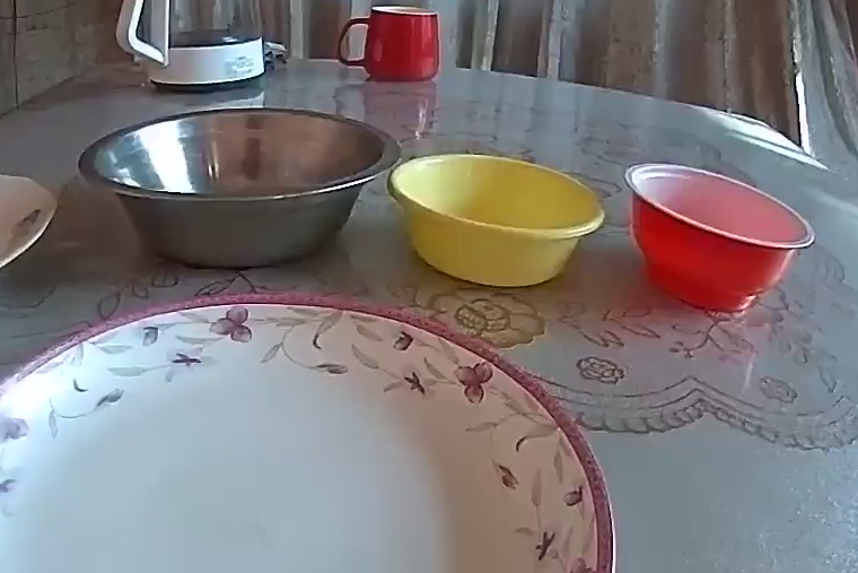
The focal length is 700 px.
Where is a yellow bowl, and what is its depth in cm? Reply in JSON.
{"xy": [498, 232], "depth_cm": 30.9}
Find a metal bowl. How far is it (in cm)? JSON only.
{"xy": [209, 207], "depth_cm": 30.1}
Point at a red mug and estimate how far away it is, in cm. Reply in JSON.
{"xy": [403, 33], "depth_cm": 72.3}
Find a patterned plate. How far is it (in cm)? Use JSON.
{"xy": [329, 534], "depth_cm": 20.6}
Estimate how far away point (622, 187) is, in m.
0.500
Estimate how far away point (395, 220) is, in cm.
41.2
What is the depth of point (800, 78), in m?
1.379
